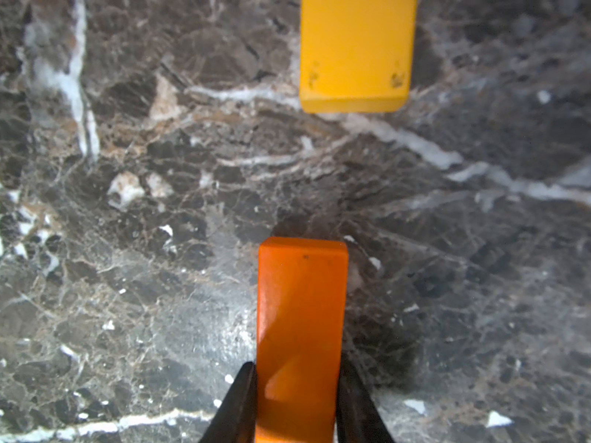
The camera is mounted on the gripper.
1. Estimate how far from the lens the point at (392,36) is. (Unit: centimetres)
Roughly 6.4 cm from the viewpoint.
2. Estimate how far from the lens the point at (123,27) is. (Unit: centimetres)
Roughly 9.0 cm from the viewpoint.
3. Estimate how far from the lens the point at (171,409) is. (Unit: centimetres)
Roughly 11.3 cm from the viewpoint.
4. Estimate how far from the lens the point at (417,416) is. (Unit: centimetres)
Roughly 9.4 cm from the viewpoint.
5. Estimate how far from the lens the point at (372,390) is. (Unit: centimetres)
Roughly 9.5 cm from the viewpoint.
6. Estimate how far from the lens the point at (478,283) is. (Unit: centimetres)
Roughly 8.4 cm from the viewpoint.
